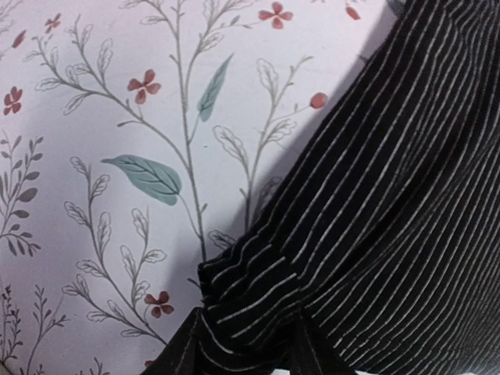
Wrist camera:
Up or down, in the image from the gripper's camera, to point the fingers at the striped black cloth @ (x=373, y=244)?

up

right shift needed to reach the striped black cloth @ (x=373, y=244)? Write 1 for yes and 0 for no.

1

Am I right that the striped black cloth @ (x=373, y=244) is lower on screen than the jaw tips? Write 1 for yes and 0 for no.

0

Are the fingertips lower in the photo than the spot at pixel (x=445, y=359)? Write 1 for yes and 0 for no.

0

